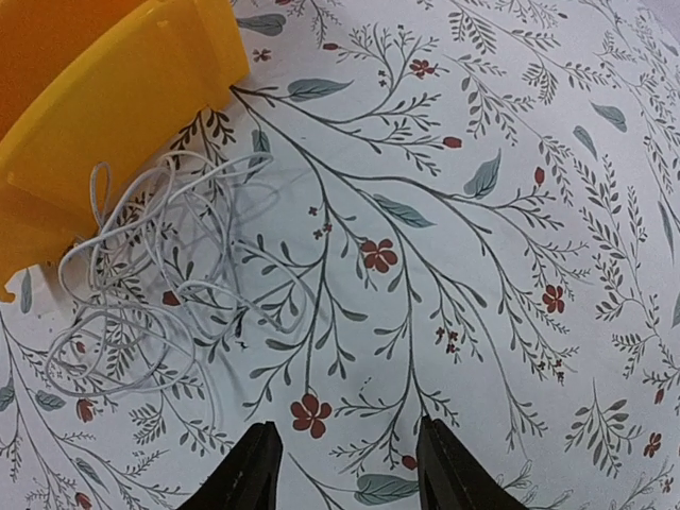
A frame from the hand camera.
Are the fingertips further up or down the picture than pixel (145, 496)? up
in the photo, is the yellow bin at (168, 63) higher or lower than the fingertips higher
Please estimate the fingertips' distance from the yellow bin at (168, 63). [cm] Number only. 14.5
